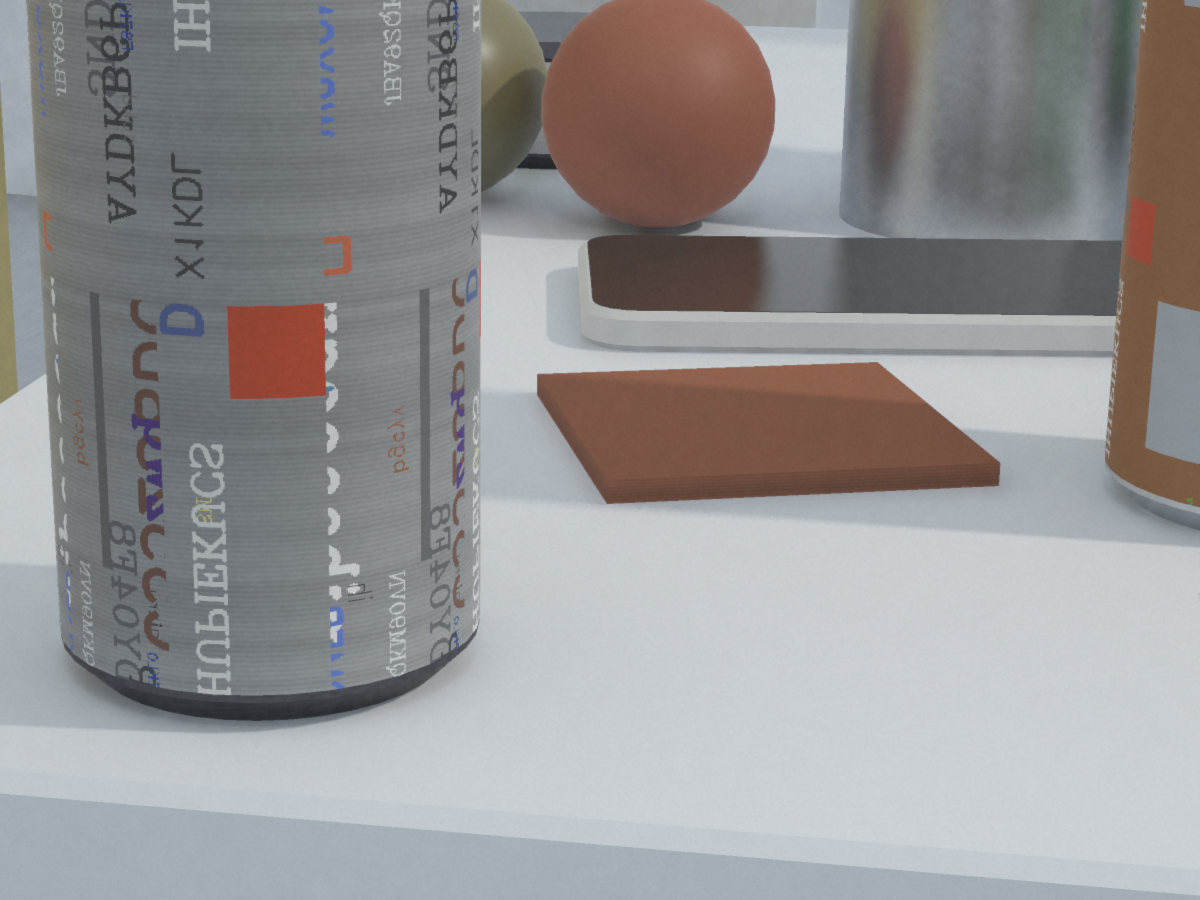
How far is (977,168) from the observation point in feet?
1.79

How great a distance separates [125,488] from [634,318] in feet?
0.63

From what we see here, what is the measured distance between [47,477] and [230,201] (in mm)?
126

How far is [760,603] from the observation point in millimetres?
320

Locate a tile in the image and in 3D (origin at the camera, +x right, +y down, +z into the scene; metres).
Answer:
(758,433), at (0.026, -0.003, 0.385)

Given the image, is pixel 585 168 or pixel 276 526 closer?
pixel 276 526

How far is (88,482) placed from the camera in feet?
0.90

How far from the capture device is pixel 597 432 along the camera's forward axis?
38.4 centimetres

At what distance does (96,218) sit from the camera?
262 millimetres

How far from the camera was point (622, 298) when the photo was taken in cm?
45.9

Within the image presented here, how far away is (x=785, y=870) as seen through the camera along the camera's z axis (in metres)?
0.25

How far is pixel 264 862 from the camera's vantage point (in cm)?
26.0

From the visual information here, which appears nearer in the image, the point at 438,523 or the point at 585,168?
the point at 438,523

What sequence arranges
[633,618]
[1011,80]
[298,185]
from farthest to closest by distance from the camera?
1. [1011,80]
2. [633,618]
3. [298,185]

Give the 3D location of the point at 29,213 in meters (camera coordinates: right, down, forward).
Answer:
(-0.982, -0.407, 4.004)

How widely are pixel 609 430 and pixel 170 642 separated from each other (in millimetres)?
127

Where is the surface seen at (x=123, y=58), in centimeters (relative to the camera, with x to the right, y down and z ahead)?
(-5.2, -4.3, 25.4)

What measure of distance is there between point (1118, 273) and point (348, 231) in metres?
0.27
